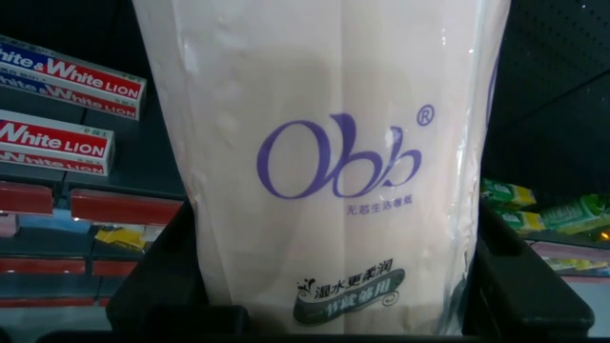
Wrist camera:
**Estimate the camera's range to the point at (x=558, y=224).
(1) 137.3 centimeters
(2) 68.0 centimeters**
(2)

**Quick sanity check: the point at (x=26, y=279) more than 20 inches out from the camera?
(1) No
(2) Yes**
(2)

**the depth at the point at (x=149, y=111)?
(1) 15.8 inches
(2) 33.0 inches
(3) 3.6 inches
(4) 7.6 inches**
(1)

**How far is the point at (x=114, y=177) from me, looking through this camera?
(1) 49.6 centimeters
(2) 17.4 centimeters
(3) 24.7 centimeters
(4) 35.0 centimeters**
(4)

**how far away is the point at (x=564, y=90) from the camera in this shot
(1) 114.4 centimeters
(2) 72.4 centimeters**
(2)

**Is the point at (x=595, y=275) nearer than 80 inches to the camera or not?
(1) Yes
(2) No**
(1)

